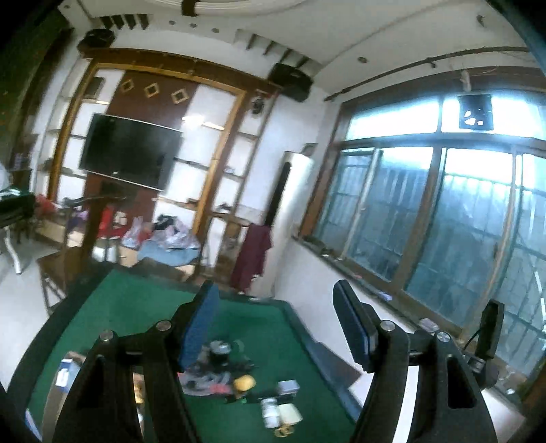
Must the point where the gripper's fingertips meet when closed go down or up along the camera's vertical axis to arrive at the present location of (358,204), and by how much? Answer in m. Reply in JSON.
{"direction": "up", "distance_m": 0.277}

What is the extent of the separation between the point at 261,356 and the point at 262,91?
2.446 metres

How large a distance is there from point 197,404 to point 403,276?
52.28 inches

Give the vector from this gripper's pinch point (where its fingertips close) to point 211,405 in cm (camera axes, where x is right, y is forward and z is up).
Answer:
(-14.3, 21.2, -36.2)

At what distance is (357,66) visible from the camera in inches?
59.21

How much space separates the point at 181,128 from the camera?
6.317 ft

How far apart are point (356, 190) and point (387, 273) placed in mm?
873

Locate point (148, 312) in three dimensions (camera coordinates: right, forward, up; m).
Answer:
(-0.409, 0.564, -0.264)

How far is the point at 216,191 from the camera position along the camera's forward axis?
2227 millimetres

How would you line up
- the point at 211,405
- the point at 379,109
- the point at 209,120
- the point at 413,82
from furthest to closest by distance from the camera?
the point at 209,120 > the point at 379,109 > the point at 413,82 > the point at 211,405

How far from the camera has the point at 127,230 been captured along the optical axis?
6.085 feet

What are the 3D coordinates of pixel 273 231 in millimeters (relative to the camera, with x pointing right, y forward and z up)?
(-2, 2139, 2)

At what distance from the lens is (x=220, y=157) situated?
83.16 inches

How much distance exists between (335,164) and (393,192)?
0.896 metres

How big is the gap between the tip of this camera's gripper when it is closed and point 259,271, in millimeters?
1391

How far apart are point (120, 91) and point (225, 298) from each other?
2.527 m

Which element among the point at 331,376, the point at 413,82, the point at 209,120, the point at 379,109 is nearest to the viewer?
the point at 331,376

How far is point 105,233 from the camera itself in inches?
64.34

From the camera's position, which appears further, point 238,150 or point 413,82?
point 238,150

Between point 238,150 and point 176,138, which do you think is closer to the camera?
point 176,138

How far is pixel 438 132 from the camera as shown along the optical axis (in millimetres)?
1006

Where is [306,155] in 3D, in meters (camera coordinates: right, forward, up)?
(0.351, 2.130, 0.815)

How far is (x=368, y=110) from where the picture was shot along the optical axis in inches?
69.98

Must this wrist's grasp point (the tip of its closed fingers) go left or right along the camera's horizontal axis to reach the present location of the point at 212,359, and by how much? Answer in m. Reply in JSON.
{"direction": "left", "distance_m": 0.169}

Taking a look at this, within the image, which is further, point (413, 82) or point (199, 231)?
point (199, 231)

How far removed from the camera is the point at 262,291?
2.318 m

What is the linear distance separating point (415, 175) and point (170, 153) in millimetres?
2230
